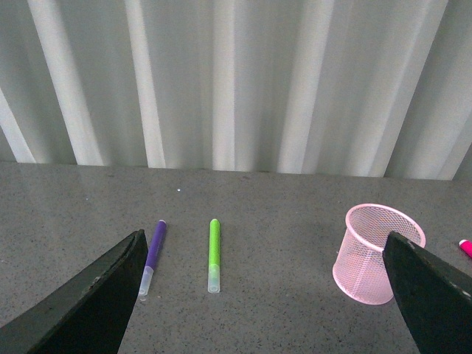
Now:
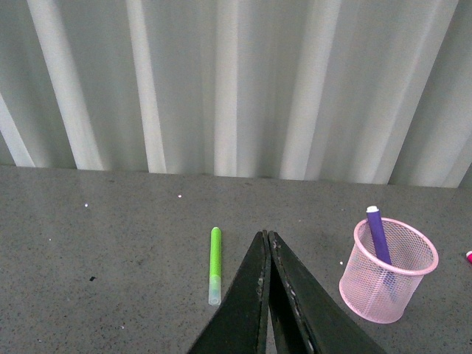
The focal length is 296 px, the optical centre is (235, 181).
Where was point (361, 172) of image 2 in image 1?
[357, 165]
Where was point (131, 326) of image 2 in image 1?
[133, 313]
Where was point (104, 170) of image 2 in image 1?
[104, 166]
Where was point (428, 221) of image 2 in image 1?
[422, 212]
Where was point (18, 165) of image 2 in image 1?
[19, 161]
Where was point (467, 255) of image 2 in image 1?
[460, 244]
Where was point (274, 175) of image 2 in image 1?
[272, 169]
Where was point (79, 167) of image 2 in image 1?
[79, 163]
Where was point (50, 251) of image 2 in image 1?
[52, 243]
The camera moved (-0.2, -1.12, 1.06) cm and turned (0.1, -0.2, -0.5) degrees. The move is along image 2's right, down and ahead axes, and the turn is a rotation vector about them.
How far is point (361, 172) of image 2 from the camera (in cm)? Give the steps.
In image 1: (357, 165)
Lens distortion: small
Corrected for the turn = (357, 165) rotated by (-0.1, 0.2, 0.5) degrees = (358, 167)
Disparity in y = 167 − 172 = -5 px, too small to triangulate
Depth by eye ≈ 65.1 cm
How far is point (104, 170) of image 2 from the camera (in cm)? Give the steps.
In image 1: (104, 166)
Lens distortion: small
Corrected for the turn = (104, 166) rotated by (-0.1, 0.2, 0.5) degrees = (105, 165)
Disparity in y = 165 − 170 = -5 px, too small to triangulate
Depth by eye ≈ 64.2 cm
